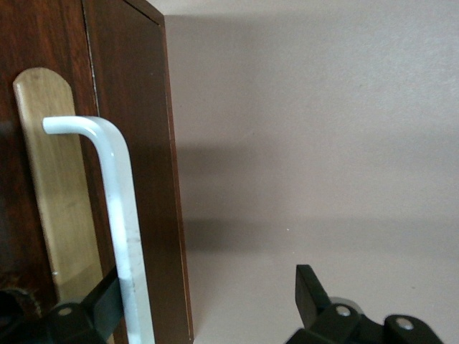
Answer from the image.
Before approaching the white bar handle, the arm must first move 4.4 cm left and 8.2 cm up.
The camera depth at the white bar handle is 11.9 cm.
